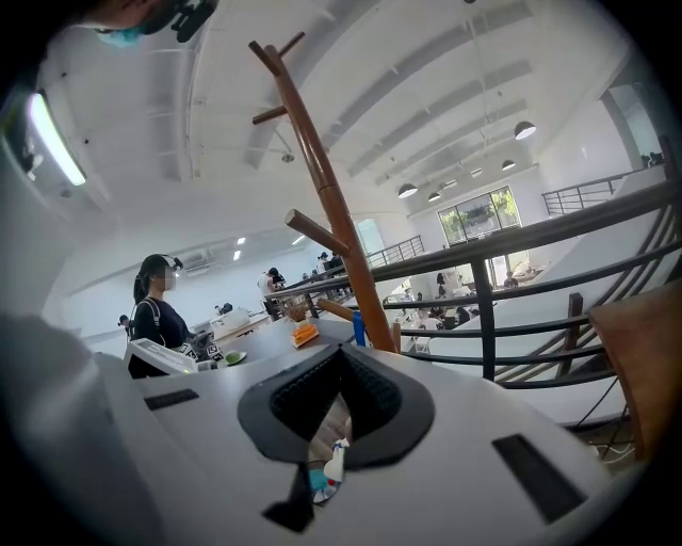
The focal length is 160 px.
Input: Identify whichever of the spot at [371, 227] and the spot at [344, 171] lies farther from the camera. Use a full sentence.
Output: Seen from the camera, of the spot at [371, 227] and the spot at [344, 171] the further one is the spot at [371, 227].
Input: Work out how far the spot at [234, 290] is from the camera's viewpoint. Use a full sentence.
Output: The camera sees the spot at [234, 290] at a depth of 4.54 m.
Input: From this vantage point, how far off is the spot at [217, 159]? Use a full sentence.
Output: The distance between the lens and the spot at [217, 159] is 2.07 m.
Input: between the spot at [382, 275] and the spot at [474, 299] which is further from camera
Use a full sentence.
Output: Between the spot at [382, 275] and the spot at [474, 299], the more distant from the lens is the spot at [382, 275].
